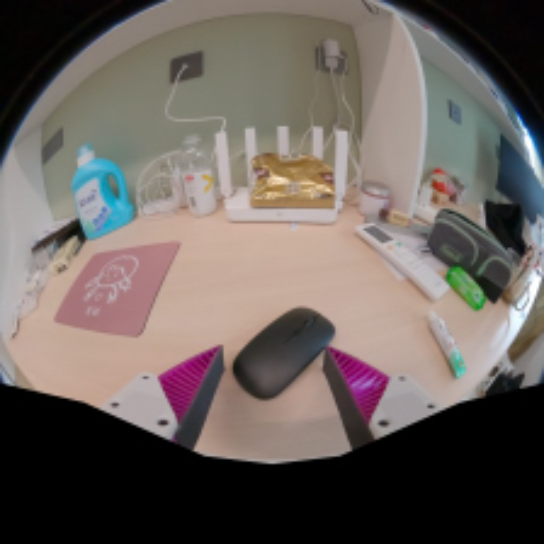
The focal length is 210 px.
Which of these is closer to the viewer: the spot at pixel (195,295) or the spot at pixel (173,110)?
spot at pixel (195,295)
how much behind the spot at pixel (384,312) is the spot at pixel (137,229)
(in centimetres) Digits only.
20.8
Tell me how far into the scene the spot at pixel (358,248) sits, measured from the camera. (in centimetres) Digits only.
33.5
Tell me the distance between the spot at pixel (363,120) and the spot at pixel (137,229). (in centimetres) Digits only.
65.8
